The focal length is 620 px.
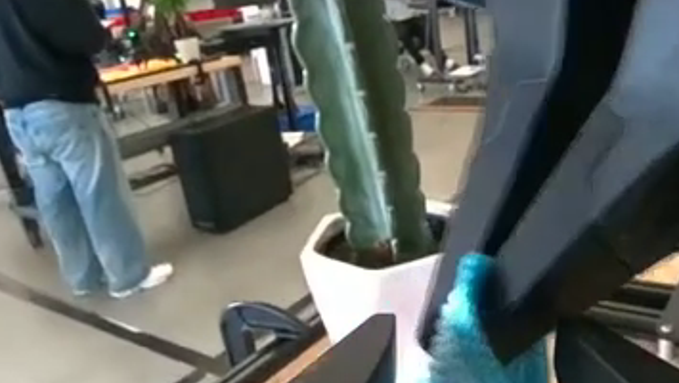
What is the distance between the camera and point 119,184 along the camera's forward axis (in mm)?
2708

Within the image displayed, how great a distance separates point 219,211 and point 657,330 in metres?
2.98

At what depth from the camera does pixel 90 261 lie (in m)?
2.91

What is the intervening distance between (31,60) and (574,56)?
2613 mm

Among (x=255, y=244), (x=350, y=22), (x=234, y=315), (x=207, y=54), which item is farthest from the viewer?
(x=207, y=54)

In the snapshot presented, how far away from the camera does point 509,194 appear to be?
104 millimetres

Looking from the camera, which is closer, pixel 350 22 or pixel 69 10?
pixel 350 22

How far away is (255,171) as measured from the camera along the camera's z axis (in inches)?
137.18

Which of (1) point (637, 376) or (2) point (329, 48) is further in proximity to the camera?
(2) point (329, 48)

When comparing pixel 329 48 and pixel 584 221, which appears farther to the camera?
pixel 329 48

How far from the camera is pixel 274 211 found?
3670 millimetres

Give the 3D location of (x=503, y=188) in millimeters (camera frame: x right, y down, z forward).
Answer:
(28, 0, 104)

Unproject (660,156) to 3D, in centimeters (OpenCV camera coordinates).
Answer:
(4.8, -0.6, 8.8)

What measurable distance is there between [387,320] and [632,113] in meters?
0.05

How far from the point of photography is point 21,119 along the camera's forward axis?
2519 millimetres

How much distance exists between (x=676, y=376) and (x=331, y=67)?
383 mm

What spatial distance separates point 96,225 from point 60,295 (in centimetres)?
49.8

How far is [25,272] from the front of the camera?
325.9 cm

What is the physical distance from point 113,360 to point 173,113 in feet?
6.05

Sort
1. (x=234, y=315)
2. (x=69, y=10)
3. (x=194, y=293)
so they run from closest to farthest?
(x=234, y=315) → (x=69, y=10) → (x=194, y=293)

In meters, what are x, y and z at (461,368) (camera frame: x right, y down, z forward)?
(0.020, 0.029, 0.099)

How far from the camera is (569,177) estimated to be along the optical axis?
98mm

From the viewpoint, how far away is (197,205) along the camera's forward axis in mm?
3421
